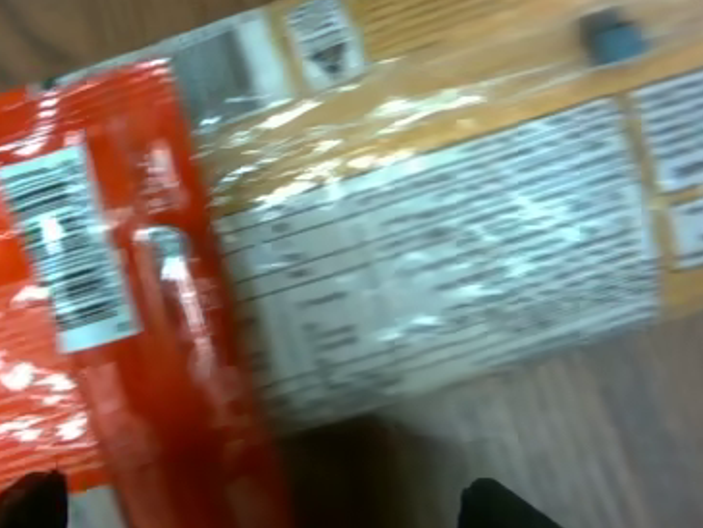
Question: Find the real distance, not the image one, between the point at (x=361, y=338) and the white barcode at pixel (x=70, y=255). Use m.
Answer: Around 0.052 m

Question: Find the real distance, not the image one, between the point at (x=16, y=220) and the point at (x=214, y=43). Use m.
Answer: Around 0.051 m

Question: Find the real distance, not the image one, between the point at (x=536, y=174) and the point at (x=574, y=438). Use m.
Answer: Around 0.060 m

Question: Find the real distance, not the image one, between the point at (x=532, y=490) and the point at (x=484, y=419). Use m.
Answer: Around 0.017 m

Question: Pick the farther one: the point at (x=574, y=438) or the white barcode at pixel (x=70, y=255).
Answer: The point at (x=574, y=438)

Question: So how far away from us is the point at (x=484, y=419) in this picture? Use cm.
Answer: Around 13.7 cm

